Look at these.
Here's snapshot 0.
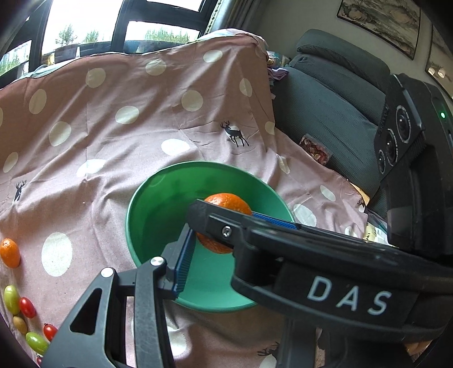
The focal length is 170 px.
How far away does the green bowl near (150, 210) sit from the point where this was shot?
Its depth is about 22.1 cm.
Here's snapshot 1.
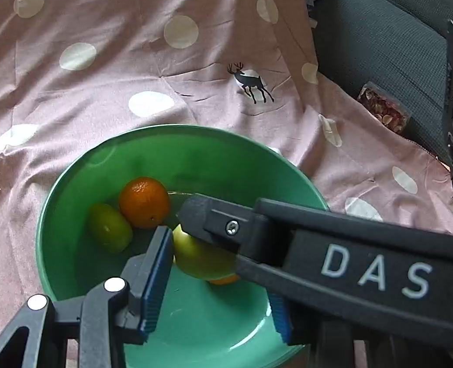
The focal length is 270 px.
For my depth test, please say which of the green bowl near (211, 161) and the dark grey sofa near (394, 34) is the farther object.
The dark grey sofa, I'd say.
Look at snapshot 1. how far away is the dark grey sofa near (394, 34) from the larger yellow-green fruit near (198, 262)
It's about 71.5 cm.
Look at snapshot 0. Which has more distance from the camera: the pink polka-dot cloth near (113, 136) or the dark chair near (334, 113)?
It would be the dark chair.
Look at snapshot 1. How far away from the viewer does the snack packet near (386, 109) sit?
The depth is 47.4 cm.
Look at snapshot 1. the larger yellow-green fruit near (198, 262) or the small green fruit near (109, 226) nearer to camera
Should be the larger yellow-green fruit.
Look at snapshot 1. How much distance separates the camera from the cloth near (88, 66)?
About 37.8 cm.
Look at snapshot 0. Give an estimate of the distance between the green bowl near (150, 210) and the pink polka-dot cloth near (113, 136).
~26.1 cm
